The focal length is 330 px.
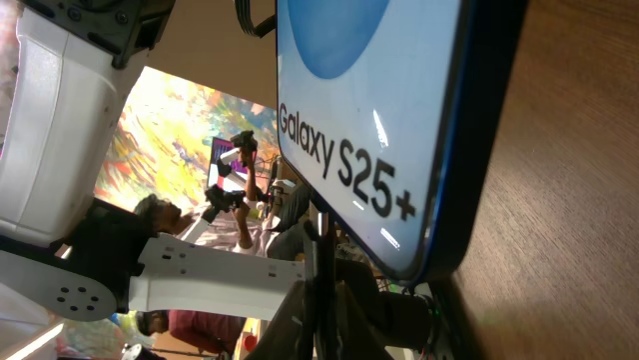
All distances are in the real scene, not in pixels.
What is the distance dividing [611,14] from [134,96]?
8.488ft

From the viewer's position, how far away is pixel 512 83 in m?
0.40

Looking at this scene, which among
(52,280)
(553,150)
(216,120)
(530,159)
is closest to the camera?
(52,280)

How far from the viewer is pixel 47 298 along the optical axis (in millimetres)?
266

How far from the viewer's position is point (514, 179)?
0.36 meters

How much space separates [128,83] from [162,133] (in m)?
2.49

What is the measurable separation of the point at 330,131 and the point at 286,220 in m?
1.80

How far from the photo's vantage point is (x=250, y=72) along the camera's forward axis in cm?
74.7

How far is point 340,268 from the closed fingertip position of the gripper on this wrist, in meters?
0.28

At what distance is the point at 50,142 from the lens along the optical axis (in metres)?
0.21

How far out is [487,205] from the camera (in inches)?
15.27

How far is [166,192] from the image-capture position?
2.73m

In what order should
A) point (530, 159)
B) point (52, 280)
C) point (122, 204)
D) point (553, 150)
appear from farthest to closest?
point (122, 204) → point (530, 159) → point (553, 150) → point (52, 280)

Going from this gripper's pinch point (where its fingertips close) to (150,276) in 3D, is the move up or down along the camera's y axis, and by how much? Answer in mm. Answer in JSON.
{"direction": "down", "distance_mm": 51}

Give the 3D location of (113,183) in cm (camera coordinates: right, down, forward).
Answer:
(-167.9, 3.3, 265.7)

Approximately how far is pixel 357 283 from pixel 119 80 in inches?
11.52

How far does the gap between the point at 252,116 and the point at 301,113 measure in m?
2.49

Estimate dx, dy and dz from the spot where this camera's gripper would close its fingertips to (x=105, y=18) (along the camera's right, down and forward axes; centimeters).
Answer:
(-11.9, -12.5, 8.6)

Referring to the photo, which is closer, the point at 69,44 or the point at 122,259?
the point at 69,44

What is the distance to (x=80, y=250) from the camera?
27.2 cm

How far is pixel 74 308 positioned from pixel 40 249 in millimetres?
62

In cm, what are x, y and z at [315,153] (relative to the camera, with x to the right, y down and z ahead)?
(0.0, -0.6, 7.3)

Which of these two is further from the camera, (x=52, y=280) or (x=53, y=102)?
(x=52, y=280)

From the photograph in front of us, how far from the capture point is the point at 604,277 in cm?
25.4

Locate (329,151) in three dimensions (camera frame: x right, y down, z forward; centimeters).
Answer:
(0.3, -0.6, 6.5)

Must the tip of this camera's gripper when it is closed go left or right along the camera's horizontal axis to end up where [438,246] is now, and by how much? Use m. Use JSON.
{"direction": "right", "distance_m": 0.016}

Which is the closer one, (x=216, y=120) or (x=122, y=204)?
(x=216, y=120)
